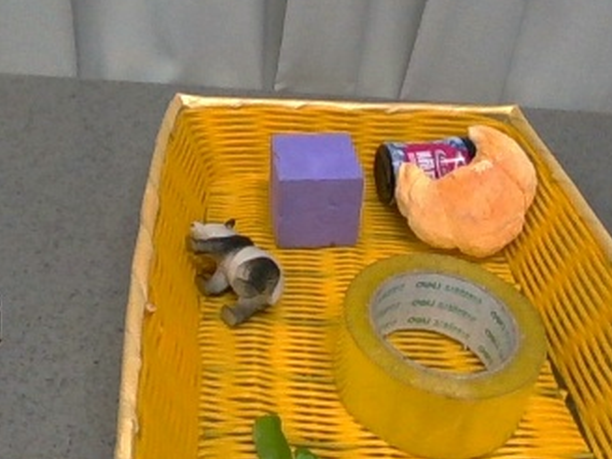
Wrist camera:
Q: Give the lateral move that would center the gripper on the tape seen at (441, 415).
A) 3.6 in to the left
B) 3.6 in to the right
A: B)
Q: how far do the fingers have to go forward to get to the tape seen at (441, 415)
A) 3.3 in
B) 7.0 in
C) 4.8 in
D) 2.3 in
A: B)
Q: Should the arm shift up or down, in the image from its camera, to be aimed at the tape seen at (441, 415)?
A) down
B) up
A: A)
